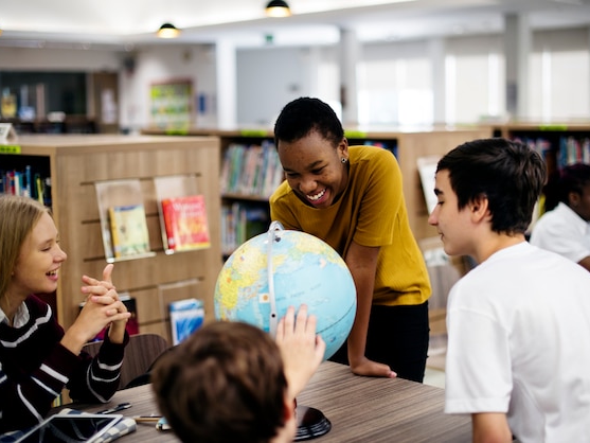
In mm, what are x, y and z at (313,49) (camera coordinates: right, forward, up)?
(390, 17622, 3726)

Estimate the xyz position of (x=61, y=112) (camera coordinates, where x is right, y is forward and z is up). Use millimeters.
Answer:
(-4541, 15906, 2116)

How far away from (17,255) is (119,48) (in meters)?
14.0

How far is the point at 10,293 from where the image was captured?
2.33 metres

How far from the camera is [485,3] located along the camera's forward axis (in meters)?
10.1

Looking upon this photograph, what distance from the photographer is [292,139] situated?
7.77 ft

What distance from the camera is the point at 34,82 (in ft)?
51.1

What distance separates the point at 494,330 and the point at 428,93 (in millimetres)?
15388

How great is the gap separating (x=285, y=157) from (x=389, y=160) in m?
0.38

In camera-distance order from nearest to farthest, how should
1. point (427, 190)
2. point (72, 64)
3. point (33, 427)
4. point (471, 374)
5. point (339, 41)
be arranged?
1. point (471, 374)
2. point (33, 427)
3. point (427, 190)
4. point (339, 41)
5. point (72, 64)

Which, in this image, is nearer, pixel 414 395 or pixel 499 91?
pixel 414 395

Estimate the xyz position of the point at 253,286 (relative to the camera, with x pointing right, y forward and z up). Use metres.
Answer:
(-0.10, 2.03, -0.16)

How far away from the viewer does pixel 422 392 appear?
2.39 metres

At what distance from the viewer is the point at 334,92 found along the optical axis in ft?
58.4

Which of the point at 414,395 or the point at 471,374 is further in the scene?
the point at 414,395

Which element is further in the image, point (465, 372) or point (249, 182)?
point (249, 182)

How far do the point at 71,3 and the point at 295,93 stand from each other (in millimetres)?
6087

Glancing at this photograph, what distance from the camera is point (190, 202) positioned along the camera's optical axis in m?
4.42

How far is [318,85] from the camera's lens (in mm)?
17762

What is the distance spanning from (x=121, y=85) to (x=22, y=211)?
14.6 m

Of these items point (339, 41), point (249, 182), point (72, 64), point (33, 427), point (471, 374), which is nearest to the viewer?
point (471, 374)

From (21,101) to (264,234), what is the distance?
14442mm

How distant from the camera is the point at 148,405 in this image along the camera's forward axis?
238 cm
